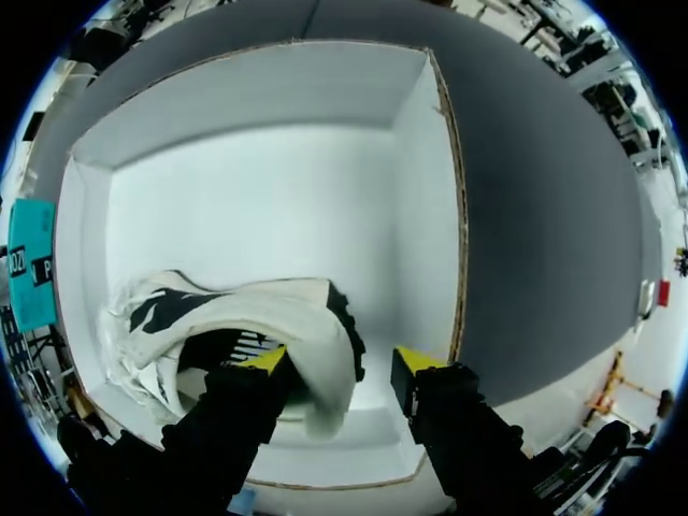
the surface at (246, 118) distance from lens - 16.6 centimetres.
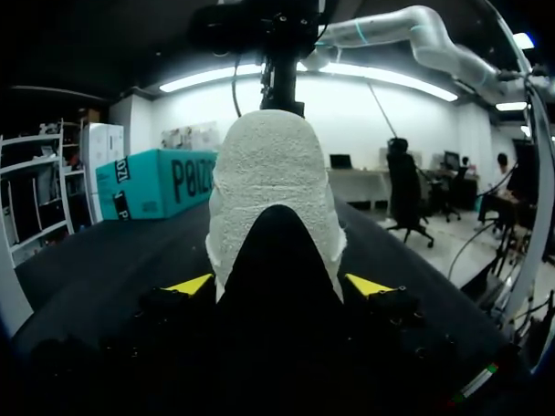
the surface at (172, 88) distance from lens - 259.7 centimetres.
